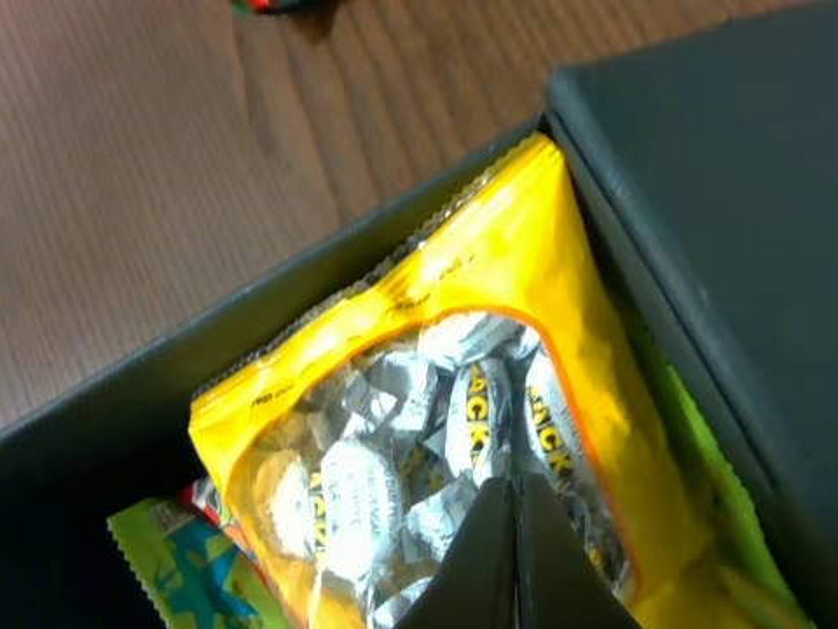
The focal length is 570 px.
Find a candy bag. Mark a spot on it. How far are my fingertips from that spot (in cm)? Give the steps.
Where the fingertips would meet: pixel (504, 520), depth: about 9.5 cm
Candy bag: pixel (451, 378), depth: about 11.4 cm
Forward = object depth - fingertip depth = 11.4 - 9.5 = 1.9 cm
Right of the fingertips: about -1.1 cm
Down from the fingertips: about -2.2 cm
Total distance = sqrt(forward^2 + right^2 + down^2) = sqrt(1.9^2 + (-1.1)^2 + (-2.2)^2) = 3.1 cm
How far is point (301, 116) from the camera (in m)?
0.204
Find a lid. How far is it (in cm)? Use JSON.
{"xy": [823, 147], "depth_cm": 11.6}
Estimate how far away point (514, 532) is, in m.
0.076
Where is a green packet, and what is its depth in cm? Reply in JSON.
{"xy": [194, 573], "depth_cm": 15.5}
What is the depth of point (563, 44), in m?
0.192
